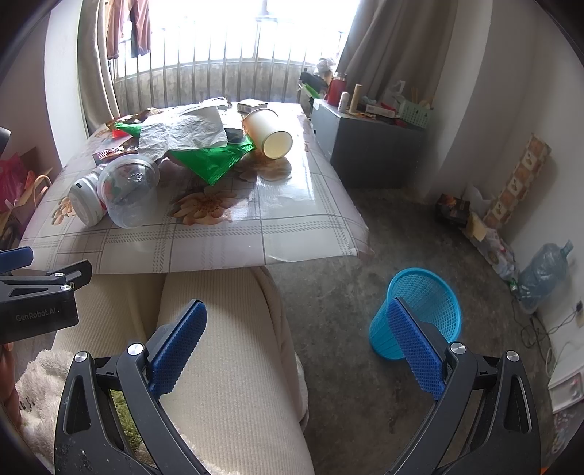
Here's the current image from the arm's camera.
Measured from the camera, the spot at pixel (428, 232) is 1035 millimetres away.
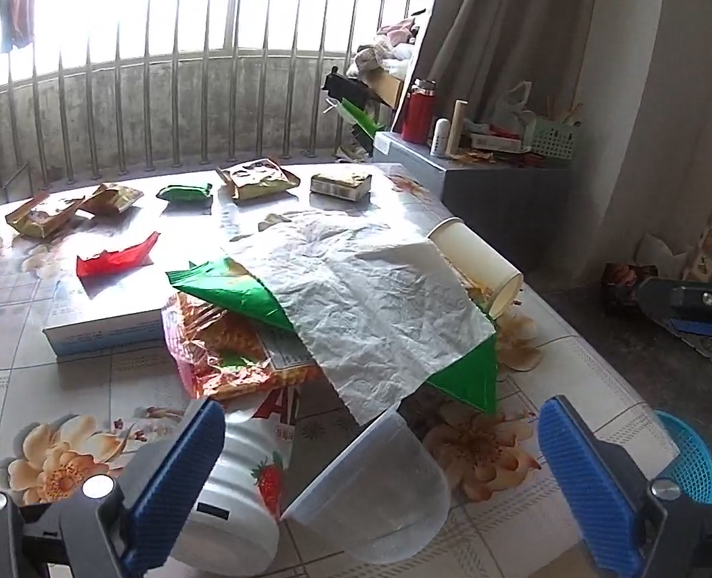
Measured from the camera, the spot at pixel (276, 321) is 229 millimetres away.
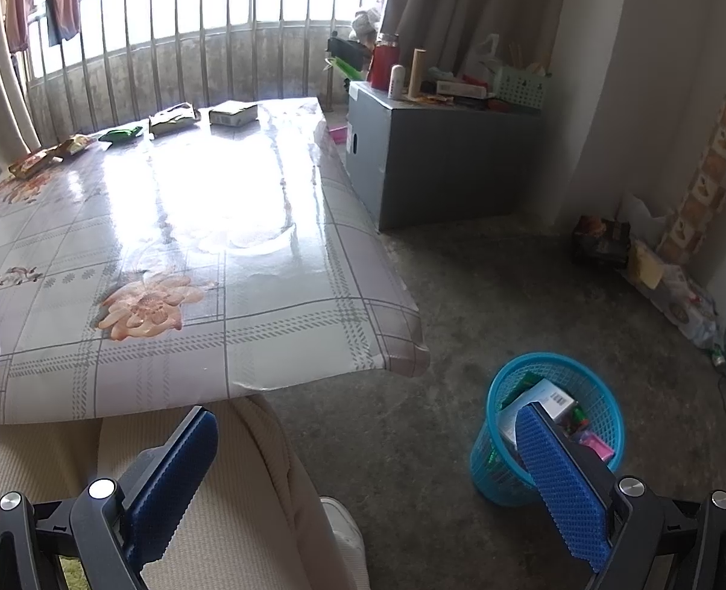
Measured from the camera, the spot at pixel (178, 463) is 83 millimetres away.
